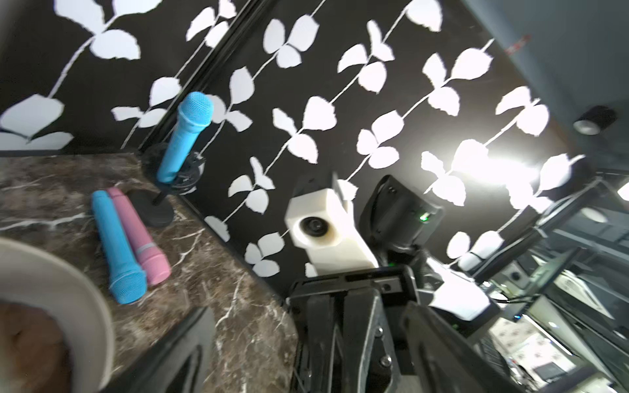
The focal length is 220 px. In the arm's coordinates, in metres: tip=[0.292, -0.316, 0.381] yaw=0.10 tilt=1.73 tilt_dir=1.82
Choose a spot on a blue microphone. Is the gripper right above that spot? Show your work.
Blue microphone: at (195, 111)
Where the gripper would land: below the picture
Offset right in the picture: about -0.201 m
Offset up in the picture: about 0.292 m
Picture right, in the arm's axes = (cos(yaw), sin(yaw)) = (cos(0.10), sin(0.10)) = (0.995, 0.100)
Picture up, in the arm's axes = (-sin(yaw), cos(yaw)) = (-0.100, 0.995)
Move = offset right * picture right + offset up * picture up = -0.201 * (0.995, 0.100) + 0.292 * (-0.100, 0.995) = (-0.229, 0.270) m
New position = tip + move = (0.292, -0.316) + (-0.229, 0.270) = (0.063, -0.046) m
Distance to move = sqrt((-0.229)^2 + 0.270^2) = 0.354 m
Lined up (within 0.02 m)? 0.354 >= 0.02, so no
